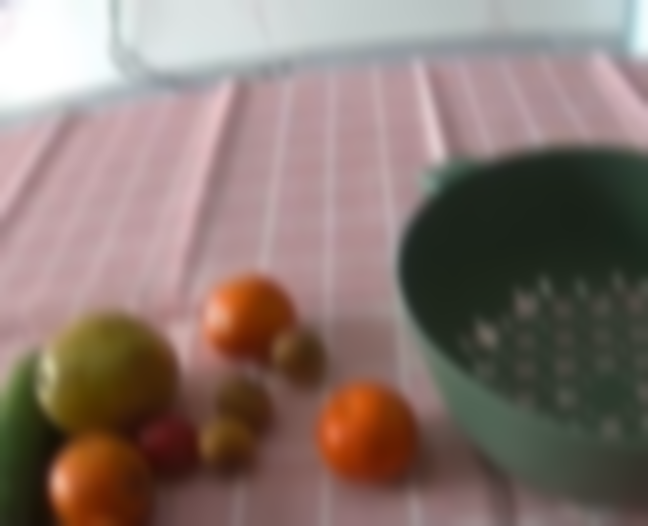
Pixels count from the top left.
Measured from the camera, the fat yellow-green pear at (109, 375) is 31.4 centimeters away.
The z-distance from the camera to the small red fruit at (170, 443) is 31.6 centimeters.
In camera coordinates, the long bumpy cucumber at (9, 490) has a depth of 29.3 centimeters.
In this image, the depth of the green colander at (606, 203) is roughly 36.3 centimeters.
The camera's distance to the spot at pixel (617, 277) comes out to 37.6 centimeters.
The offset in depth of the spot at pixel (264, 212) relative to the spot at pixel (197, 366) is 10.9 centimeters.
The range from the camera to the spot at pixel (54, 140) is 65.2 centimeters.
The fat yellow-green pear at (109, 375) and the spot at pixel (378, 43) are 162.3 centimeters apart.
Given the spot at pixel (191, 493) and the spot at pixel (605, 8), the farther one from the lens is the spot at pixel (605, 8).
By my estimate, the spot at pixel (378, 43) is 180.1 centimeters from the camera.
